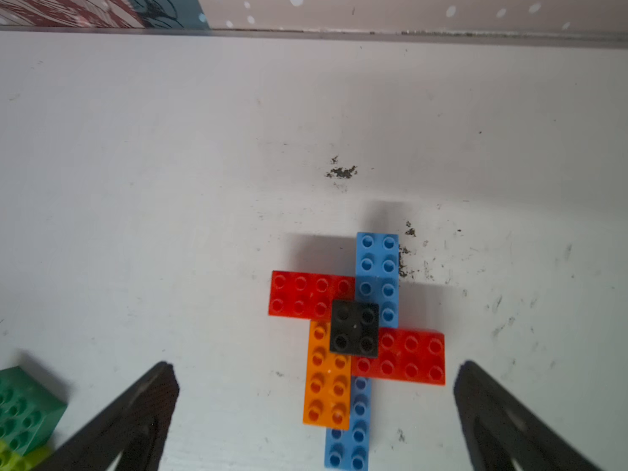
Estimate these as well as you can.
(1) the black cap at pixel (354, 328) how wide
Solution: ~0.031 metres
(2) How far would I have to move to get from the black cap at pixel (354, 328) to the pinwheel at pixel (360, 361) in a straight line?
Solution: ~0.028 metres
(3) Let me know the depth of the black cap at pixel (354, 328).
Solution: ~0.186 metres
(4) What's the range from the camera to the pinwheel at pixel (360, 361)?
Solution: ~0.197 metres
